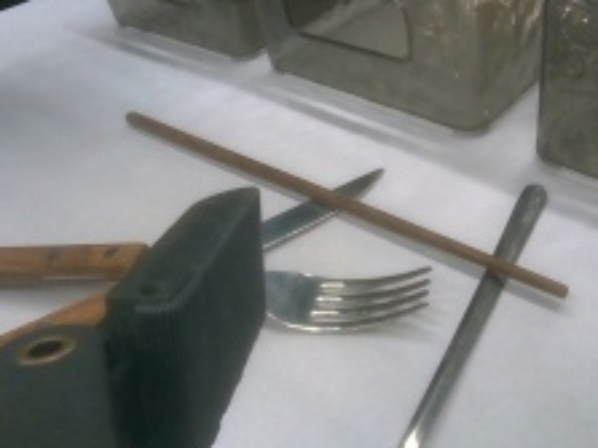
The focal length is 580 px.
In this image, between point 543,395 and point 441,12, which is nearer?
point 543,395

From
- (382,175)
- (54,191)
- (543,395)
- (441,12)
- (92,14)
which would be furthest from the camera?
(92,14)

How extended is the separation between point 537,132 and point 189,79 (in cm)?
22.0

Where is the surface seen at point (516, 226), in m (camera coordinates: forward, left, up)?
(0.217, -0.084, -0.001)

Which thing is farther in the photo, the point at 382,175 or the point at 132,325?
the point at 382,175

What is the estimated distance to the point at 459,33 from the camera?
0.233 m

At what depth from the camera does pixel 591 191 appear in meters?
0.223

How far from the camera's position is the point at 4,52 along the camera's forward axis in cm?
45.2

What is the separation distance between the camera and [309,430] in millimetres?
178

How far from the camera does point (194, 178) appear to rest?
0.287 m

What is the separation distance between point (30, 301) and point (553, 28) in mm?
225

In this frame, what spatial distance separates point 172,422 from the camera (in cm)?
7.2

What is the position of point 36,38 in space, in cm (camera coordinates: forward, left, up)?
(46.4, 19.5, 14.0)

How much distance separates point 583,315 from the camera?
7.22 inches

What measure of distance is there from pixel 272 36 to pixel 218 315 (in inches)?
11.00

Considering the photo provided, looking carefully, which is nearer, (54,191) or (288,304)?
(288,304)

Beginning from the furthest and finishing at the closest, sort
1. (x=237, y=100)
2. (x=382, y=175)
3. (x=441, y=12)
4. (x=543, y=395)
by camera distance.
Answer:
1. (x=237, y=100)
2. (x=382, y=175)
3. (x=441, y=12)
4. (x=543, y=395)

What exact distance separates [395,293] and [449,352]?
31 millimetres

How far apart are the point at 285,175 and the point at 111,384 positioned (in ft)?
0.662

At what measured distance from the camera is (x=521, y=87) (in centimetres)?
27.3

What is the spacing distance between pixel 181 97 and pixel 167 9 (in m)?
0.084

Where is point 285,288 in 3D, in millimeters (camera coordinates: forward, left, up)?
(219, 4, -23)

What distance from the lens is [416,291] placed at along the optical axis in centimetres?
20.7
